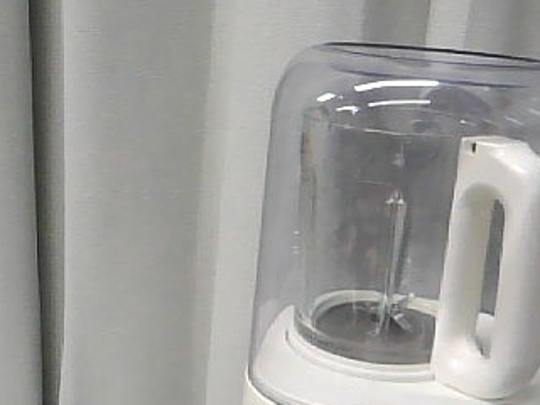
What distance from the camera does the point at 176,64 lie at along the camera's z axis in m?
0.642

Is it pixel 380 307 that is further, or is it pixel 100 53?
pixel 100 53

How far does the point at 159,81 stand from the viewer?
0.640 metres

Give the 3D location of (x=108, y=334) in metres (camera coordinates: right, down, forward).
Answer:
(-0.128, 0.106, 0.676)

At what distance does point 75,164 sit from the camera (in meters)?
0.642

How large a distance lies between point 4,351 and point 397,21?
0.408 m

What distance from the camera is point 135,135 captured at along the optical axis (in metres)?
0.643

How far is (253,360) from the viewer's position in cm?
52.6

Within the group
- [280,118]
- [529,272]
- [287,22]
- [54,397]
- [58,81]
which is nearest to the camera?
[529,272]

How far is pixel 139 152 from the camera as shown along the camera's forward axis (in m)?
0.647

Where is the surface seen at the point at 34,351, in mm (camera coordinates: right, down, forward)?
(-192, 123, 700)

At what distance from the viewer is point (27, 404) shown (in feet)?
2.323

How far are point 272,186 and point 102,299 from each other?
0.714 ft

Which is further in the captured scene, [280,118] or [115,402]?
[115,402]

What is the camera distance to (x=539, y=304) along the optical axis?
45.7 cm

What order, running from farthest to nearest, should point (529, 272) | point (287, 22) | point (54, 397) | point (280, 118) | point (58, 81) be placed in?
1. point (54, 397)
2. point (58, 81)
3. point (287, 22)
4. point (280, 118)
5. point (529, 272)

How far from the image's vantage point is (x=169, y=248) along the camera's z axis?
2.195 feet

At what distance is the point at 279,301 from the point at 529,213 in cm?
19.2

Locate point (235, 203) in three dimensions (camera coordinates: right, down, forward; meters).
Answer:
(-0.026, 0.001, 0.636)

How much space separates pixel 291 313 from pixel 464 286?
13.5 cm

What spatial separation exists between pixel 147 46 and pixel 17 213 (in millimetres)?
168

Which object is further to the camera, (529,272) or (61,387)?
(61,387)

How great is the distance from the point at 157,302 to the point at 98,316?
0.047 m
